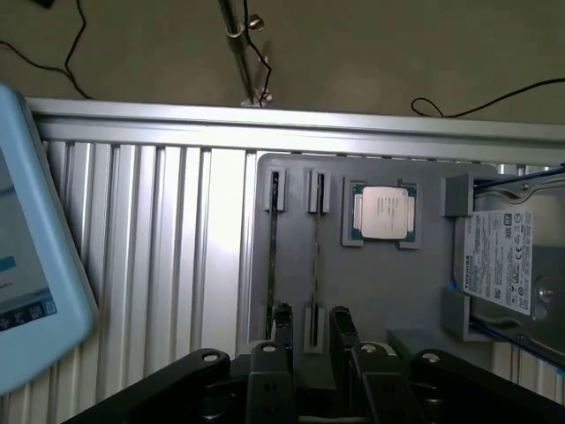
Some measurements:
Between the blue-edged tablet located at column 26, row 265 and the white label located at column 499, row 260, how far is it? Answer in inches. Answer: 13.4 inches.
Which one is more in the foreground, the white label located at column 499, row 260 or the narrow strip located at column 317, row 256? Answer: The white label.
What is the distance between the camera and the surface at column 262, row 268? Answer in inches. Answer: 11.5 inches.
